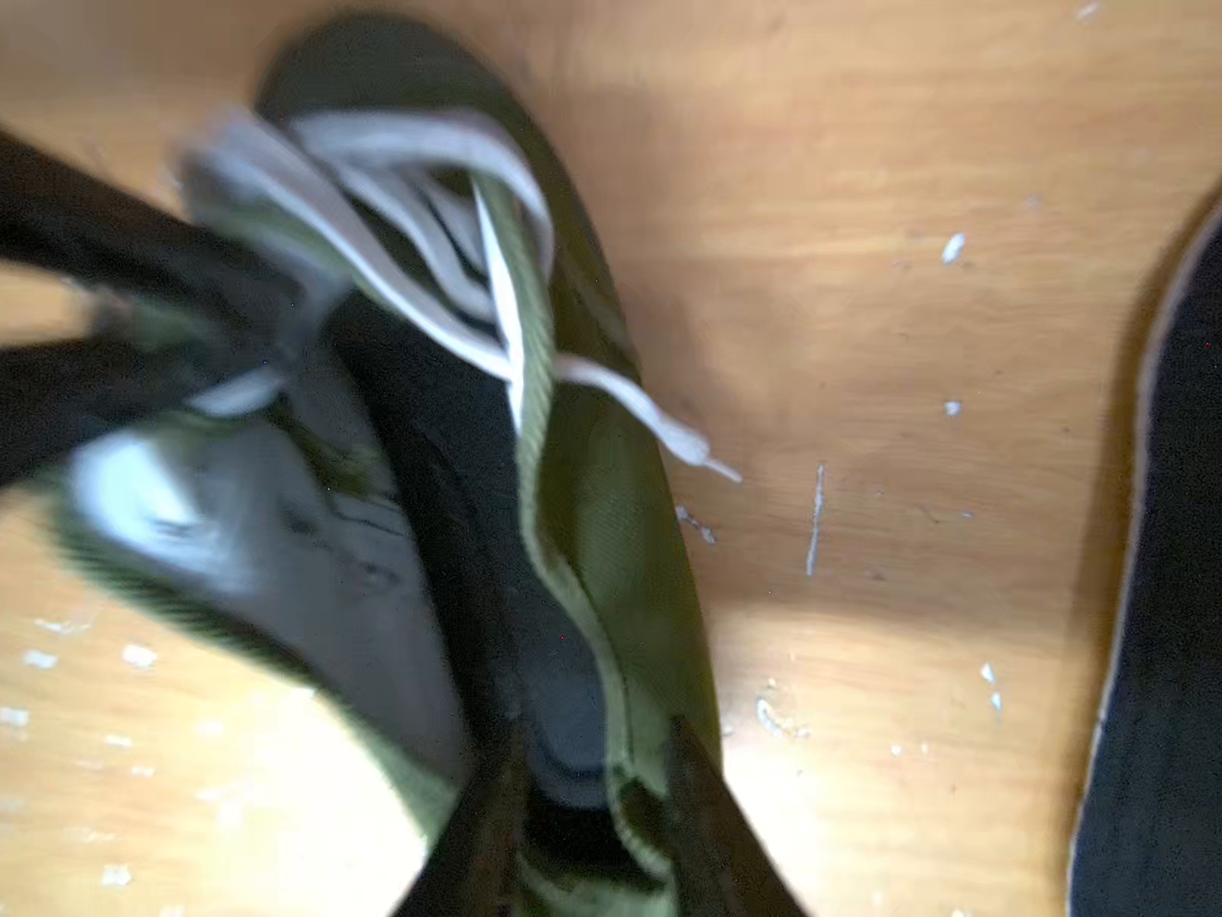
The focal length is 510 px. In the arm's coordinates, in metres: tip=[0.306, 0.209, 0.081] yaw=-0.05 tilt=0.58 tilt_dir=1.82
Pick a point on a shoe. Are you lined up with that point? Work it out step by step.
Shoe: at (1185, 724)
Where the gripper would land: (621, 644)
Offset right in the image ≈ 0.147 m
Offset up in the image ≈ -0.010 m
Image right, in the arm's axes = (cos(yaw), sin(yaw)) = (cos(-0.05), sin(-0.05)) = (0.999, -0.050)
Image up, in the arm's axes = (-sin(yaw), cos(yaw)) = (0.050, 0.999)
Move = offset right × image right + offset up × image up = 0.147 × (0.999, -0.050) + (-0.010) × (0.050, 0.999) = (0.146, -0.017) m
Goal = tip + move = (0.306, 0.209) + (0.146, -0.017) = (0.452, 0.192) m
Length of the move = √(0.146² + (-0.017)²) = 0.147 m
Lined up (within 0.02 m)? 0.147 ≥ 0.02, so no
